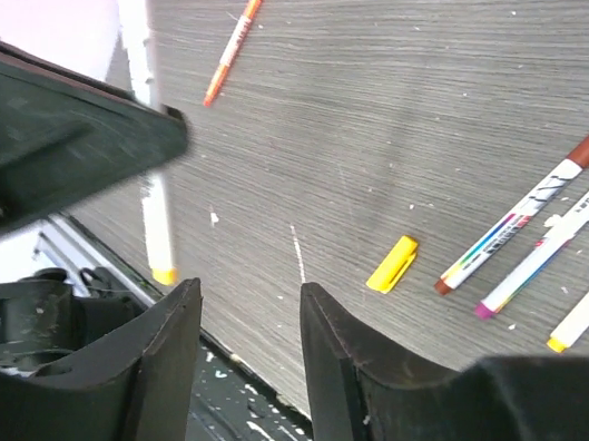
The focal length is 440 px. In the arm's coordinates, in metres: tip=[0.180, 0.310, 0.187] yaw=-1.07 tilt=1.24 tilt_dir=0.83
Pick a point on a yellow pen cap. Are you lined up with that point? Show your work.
Yellow pen cap: pixel (401, 255)
Going straight down, the gripper lands at: (442, 312)
Gap right in the image: about -0.018 m
Gap up in the image: about 0.037 m
Image right, in the arm's axes = (cos(yaw), sin(yaw)) = (cos(-1.07), sin(-1.07)) = (0.480, -0.877)
Image up, in the arm's axes = (-sin(yaw), cos(yaw)) = (0.877, 0.480)
Move = gap right * image right + gap up * image up = -0.018 * (0.480, -0.877) + 0.037 * (0.877, 0.480) = (0.024, 0.034) m
New position = tip + move = (0.180, 0.310) + (0.024, 0.034) = (0.204, 0.344) m
Length of the move = sqrt(0.024^2 + 0.034^2) = 0.042 m
Lined up (within 0.02 m)? 0.042 >= 0.02, so no
